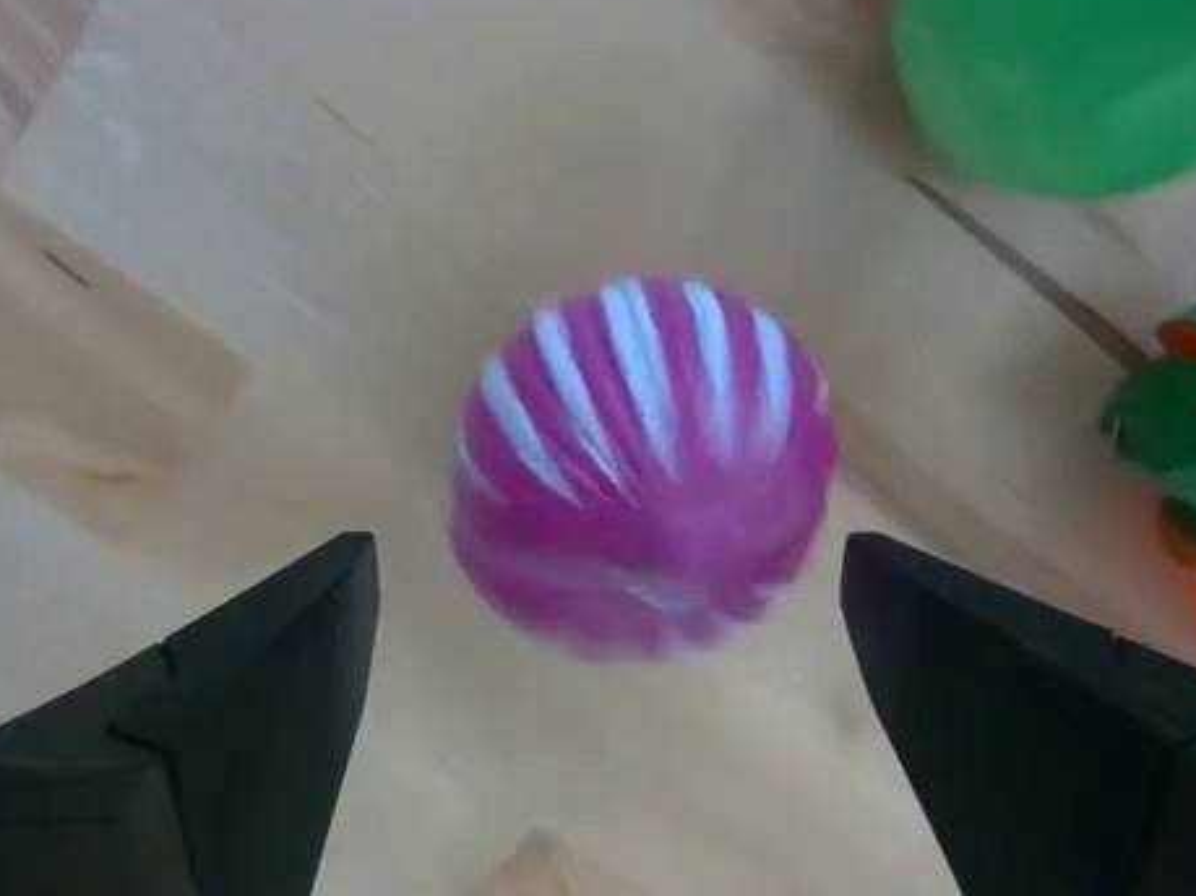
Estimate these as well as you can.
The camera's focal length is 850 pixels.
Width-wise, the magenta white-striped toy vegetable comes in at 0.054 metres.
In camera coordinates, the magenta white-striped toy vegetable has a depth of 0.115 metres.
